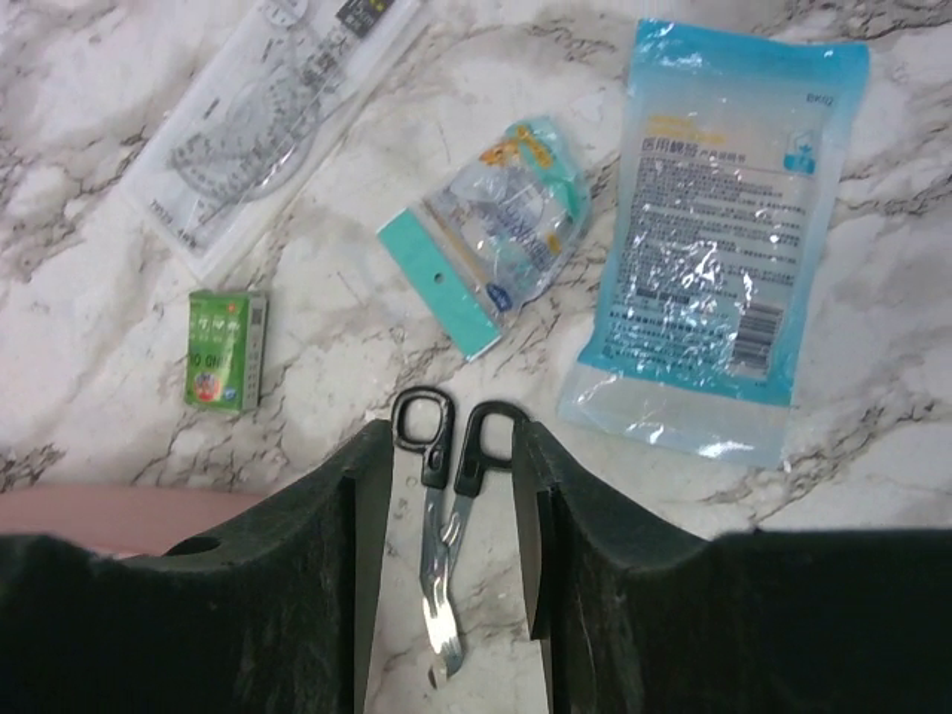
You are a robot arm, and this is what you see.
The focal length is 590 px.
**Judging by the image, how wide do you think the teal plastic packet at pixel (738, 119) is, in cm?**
8.2 cm.

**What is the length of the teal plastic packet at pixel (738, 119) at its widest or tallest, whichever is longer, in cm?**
17.5 cm.

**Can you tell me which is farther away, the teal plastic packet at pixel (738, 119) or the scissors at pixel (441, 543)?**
The scissors.

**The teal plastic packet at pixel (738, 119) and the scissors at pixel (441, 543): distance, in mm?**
229 mm.

